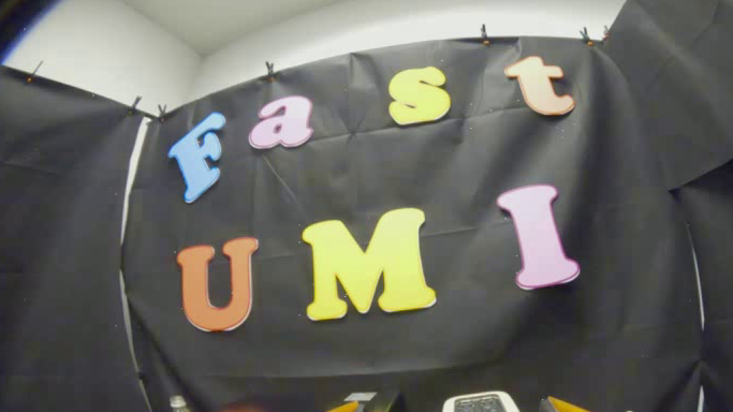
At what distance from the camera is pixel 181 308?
99.8 centimetres

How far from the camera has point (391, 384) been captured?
0.779 meters

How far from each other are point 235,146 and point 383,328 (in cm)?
87.2

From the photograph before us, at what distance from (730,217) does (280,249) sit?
1.220 meters

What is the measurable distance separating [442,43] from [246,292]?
1.163 m

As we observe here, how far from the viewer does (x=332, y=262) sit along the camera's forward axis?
37.73 inches

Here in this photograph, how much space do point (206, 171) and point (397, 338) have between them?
0.919 m

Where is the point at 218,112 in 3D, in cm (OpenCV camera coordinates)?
(-61.1, -45.1, 127.2)

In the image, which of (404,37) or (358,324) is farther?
(404,37)

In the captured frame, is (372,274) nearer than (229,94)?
Yes

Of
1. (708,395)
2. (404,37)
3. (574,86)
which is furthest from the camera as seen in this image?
(404,37)

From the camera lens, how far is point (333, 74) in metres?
1.198

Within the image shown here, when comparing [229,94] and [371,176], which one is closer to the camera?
[371,176]

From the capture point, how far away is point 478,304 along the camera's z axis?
0.798 meters

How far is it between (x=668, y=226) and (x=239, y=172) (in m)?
1.353

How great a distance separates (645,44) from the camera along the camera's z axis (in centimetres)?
71.3

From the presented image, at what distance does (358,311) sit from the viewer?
0.883 metres

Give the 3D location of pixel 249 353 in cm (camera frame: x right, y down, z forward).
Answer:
(-36.9, 46.6, 90.0)

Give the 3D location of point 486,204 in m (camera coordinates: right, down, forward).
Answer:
(0.322, -0.011, 0.897)

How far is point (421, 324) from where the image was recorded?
0.823m

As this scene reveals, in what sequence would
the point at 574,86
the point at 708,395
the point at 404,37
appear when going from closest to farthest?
the point at 708,395 → the point at 574,86 → the point at 404,37

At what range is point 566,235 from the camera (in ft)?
2.588

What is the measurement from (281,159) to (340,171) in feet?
0.713
